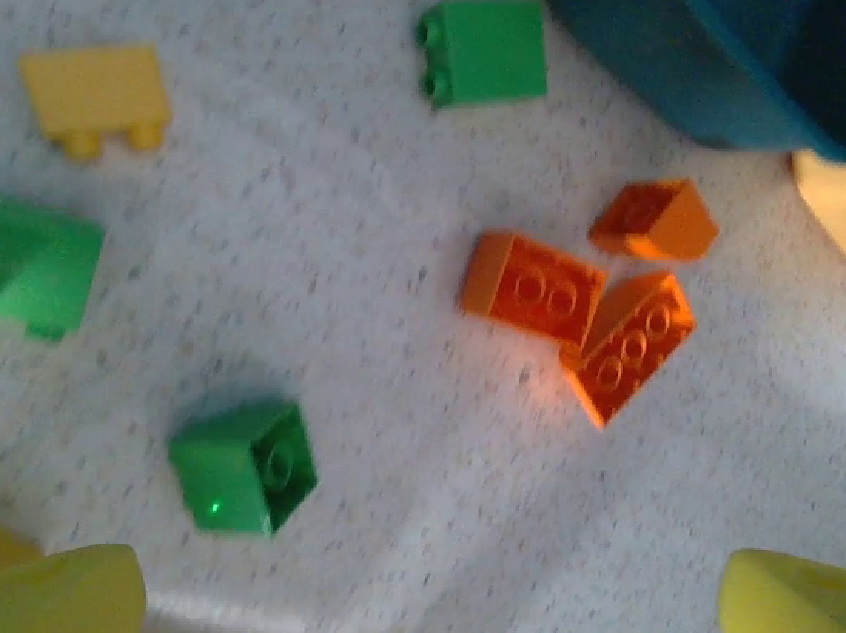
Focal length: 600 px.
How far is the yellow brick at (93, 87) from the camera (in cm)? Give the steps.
True size: about 2.4 cm
Opposite edges: (88, 48), (103, 148)
Size in the image = sqrt((103 - 88)^2 + (148 - 48)^2) = 101 px
Distance from the camera = focal length * true size / size in the image = 600 * 2.4 / 101 = 14.3 cm
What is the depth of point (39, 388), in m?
0.169
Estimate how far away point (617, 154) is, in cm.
24.8
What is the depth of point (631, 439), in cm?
28.6
